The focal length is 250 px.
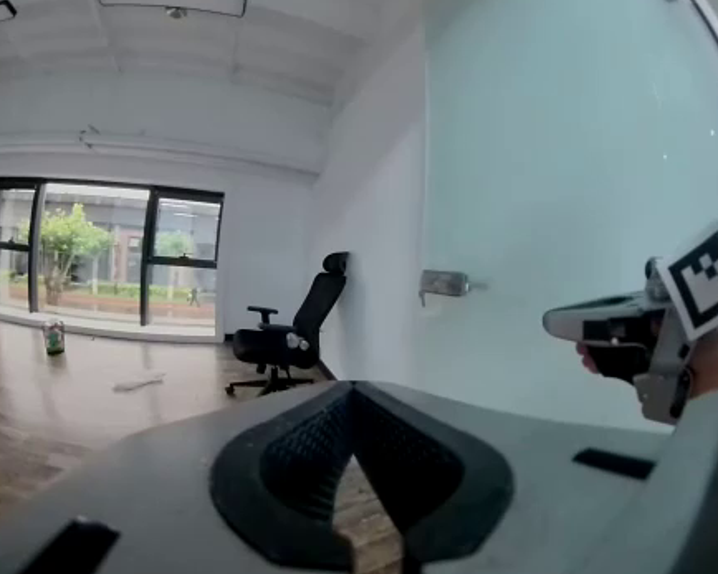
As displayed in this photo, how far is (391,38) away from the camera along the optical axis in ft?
4.028

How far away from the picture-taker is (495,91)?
0.563 m

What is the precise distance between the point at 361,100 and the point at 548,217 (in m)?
1.784

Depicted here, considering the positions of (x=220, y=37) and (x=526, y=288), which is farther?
(x=220, y=37)

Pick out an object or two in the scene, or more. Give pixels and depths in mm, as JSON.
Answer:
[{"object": "fitting", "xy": [444, 283], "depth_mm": 732}]

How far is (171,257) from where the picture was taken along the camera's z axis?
244.9cm

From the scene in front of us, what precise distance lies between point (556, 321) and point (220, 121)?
3.116 metres

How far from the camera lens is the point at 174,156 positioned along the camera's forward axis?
1.912 meters

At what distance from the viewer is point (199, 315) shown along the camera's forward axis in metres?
2.677

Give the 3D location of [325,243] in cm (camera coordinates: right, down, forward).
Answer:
(-31.6, -39.9, 228.1)

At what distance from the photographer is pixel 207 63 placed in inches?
72.48

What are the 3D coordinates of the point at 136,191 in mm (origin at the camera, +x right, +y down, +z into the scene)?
(-2565, -1041, 2140)

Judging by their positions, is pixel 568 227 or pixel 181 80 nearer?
pixel 568 227

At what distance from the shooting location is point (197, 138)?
2.059 metres

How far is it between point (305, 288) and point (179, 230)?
1.636 m

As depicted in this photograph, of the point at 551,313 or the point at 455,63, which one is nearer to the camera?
the point at 551,313

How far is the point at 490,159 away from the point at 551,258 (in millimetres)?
329

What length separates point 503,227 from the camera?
60.2cm
